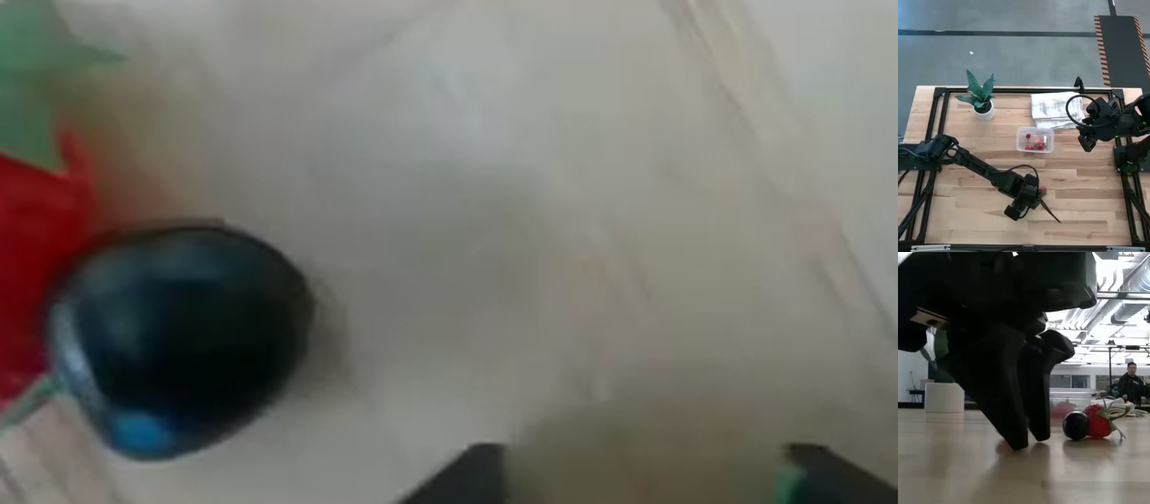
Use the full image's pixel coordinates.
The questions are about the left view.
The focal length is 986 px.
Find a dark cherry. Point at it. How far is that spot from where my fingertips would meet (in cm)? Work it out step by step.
Where the fingertips would meet: at (662, 495), depth ≈ 11.0 cm
Dark cherry: at (186, 338), depth ≈ 9.1 cm
Forward = object depth - fingertip depth = 9.1 - 11.0 = -1.9 cm
Right of the fingertips ≈ -4.6 cm
Down from the fingertips ≈ -1.8 cm
Total distance = √(forward² + right² + down²) = √((-1.9)² + (-4.6)² + (-1.8)²) = 5.3 cm
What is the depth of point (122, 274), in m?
0.091
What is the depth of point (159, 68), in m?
0.114
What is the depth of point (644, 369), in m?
0.112
